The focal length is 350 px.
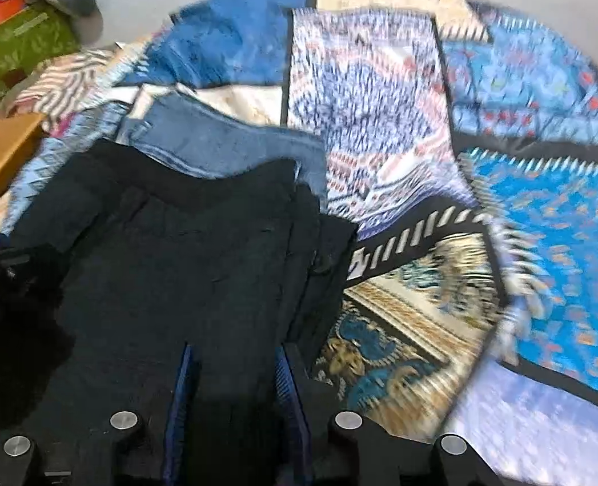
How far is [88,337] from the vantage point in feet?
0.44

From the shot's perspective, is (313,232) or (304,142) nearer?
(313,232)

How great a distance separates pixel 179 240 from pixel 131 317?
4.5 centimetres

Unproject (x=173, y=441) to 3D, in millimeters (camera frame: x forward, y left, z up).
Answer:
(64, 26, -43)

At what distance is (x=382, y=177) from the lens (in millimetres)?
260

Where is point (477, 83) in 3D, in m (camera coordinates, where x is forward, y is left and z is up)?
(0.321, -0.201, 0.172)

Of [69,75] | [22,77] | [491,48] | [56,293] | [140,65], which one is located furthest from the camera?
[22,77]

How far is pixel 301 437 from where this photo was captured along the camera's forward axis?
66 mm

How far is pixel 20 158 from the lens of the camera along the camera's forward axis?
39.5cm

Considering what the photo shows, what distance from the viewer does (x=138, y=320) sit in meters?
0.14

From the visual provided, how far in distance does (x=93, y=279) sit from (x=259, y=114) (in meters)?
0.22

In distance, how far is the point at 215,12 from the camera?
1.221 feet

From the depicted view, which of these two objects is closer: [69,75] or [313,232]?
[313,232]

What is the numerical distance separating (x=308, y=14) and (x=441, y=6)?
174 mm

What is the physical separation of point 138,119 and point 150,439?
0.30 metres

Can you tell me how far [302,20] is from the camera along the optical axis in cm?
36.5

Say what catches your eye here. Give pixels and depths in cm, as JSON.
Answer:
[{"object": "green bag", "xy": [5, 49], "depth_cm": 74.7}, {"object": "black pants", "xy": [181, 261], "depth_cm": 15.4}]

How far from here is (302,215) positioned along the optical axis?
0.19 m
